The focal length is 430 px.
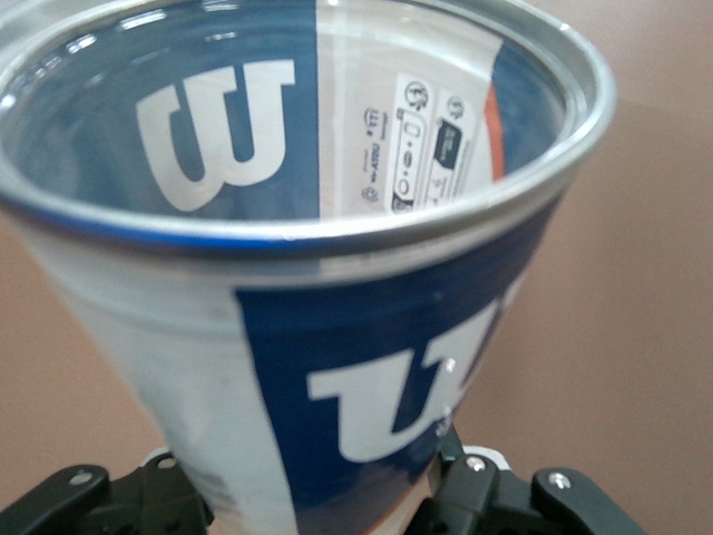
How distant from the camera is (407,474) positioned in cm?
11.0

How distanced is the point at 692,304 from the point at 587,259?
7.5 centimetres

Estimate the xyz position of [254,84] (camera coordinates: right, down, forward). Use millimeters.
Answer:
(-36, -64, 146)

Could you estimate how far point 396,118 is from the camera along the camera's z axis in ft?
0.50

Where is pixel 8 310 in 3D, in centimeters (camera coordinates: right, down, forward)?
(-20.7, 2.2, 25.1)

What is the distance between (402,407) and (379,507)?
43 mm

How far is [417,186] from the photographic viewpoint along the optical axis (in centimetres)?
15.5

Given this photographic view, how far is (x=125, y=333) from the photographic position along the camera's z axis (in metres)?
0.07

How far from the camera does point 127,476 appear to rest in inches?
4.48

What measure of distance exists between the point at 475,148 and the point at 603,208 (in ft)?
0.88

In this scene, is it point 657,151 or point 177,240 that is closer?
point 177,240

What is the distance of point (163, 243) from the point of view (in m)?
0.06

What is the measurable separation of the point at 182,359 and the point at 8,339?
0.777ft

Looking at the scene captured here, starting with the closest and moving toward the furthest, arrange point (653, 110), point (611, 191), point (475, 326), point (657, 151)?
point (475, 326) < point (611, 191) < point (657, 151) < point (653, 110)

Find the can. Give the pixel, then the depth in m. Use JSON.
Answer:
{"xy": [334, 301], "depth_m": 0.069}

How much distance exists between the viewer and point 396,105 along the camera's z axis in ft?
0.49

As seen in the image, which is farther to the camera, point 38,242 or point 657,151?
point 657,151

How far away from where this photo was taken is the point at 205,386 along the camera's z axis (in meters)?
0.08
